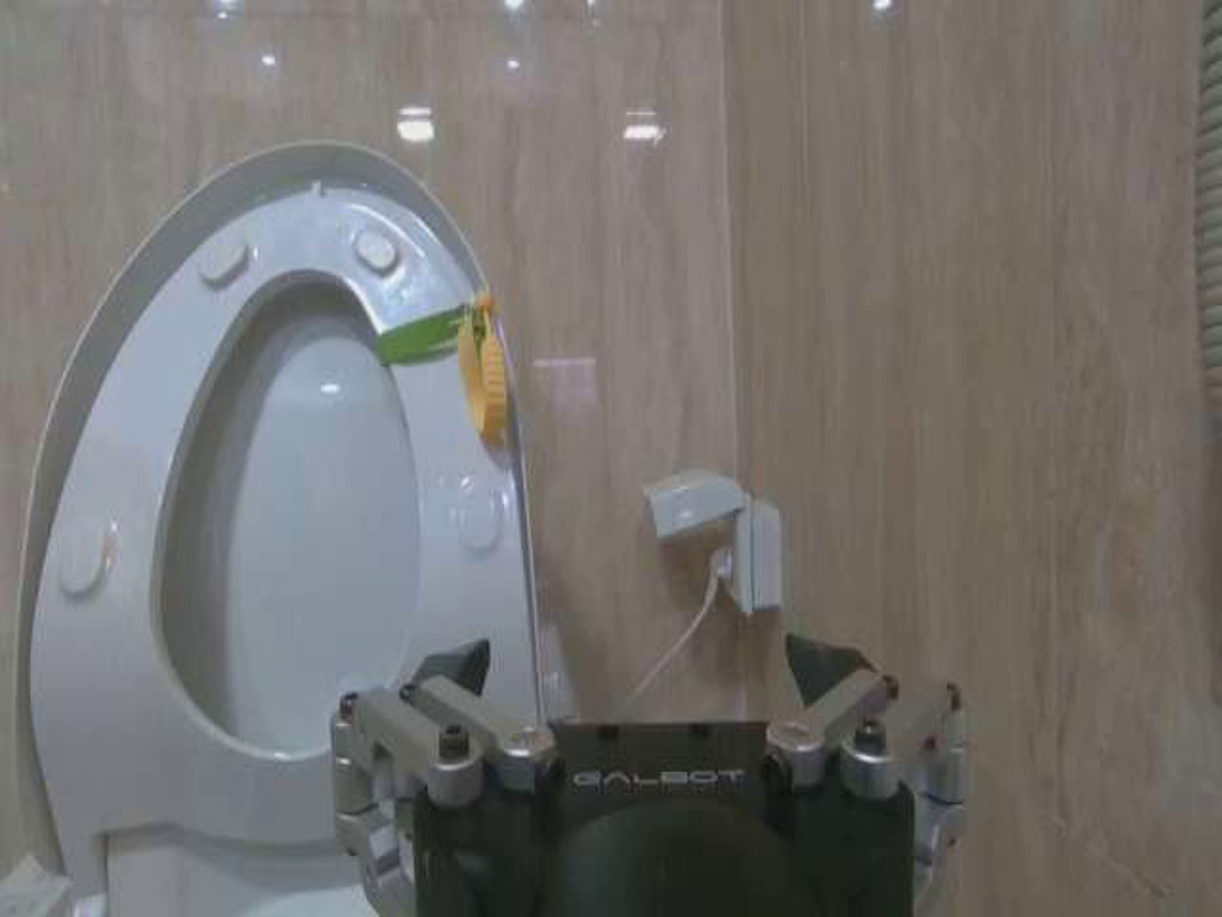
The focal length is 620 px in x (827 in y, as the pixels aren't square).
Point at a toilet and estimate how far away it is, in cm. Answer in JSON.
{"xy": [277, 516], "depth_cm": 52.7}
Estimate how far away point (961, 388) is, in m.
0.388
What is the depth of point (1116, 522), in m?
0.285
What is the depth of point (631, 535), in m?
0.782
